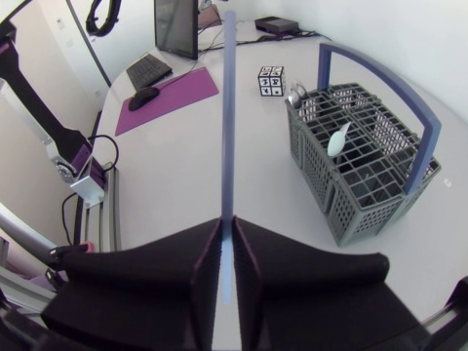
(1) need width of the small black-and-white marker cube
Options: 16mm | 8mm | 32mm | 65mm
Solution: 65mm
